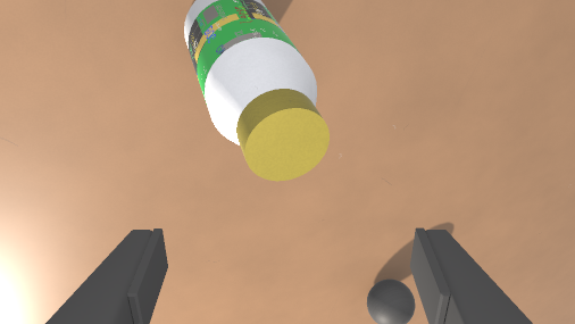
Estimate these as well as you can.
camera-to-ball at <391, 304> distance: 384 millimeters
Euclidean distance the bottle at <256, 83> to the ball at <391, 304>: 275 millimeters
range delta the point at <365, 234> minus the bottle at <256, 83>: 203 millimeters
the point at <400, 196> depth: 354 millimeters
